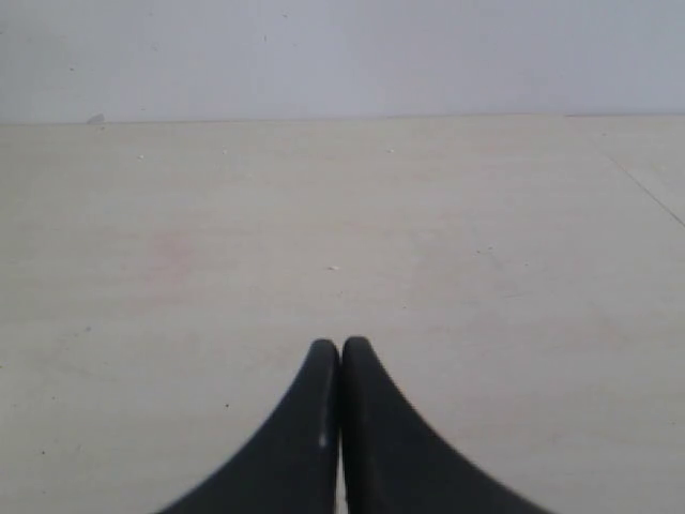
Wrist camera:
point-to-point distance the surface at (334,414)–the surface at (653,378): 335 mm
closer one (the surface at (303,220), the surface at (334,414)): the surface at (334,414)
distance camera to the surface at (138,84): 637 mm
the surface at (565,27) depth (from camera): 621 mm
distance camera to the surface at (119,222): 488 mm
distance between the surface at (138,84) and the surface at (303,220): 303 mm
